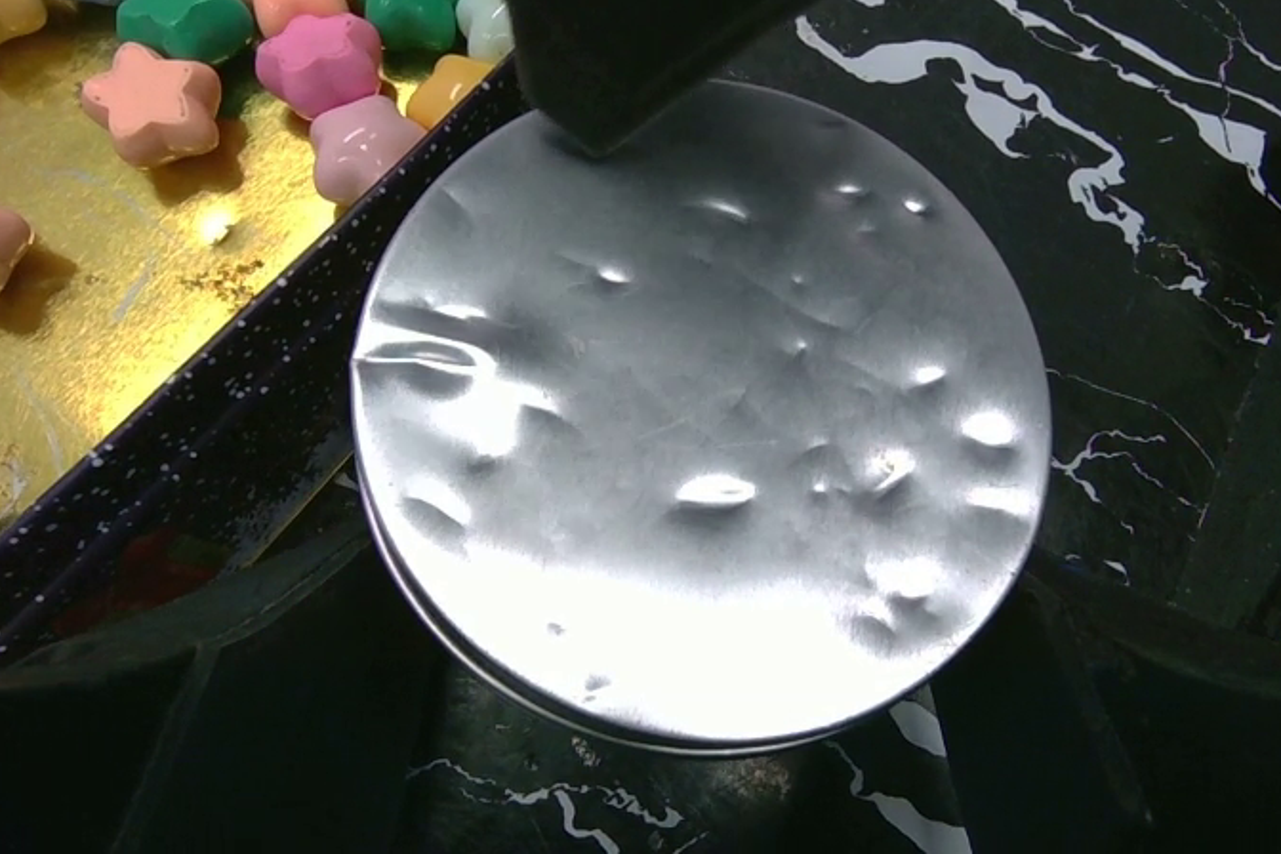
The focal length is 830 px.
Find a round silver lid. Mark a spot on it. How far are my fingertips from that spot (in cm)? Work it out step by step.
Where the fingertips would meet: at (679, 502), depth ≈ 14.9 cm
Round silver lid: at (704, 395), depth ≈ 9.3 cm
Ahead = object depth - fingertip depth = 9.3 - 14.9 = -5.6 cm
Right of the fingertips ≈ 0.4 cm
Down from the fingertips ≈ -1.9 cm
Distance = sqrt(ahead^2 + right^2 + down^2) = sqrt((-5.6)^2 + 0.4^2 + (-1.9)^2) = 5.9 cm
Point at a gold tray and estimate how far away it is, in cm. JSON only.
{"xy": [31, 368], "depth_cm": 14.9}
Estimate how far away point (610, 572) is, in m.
0.09
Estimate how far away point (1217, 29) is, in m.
0.21
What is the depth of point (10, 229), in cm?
14.4
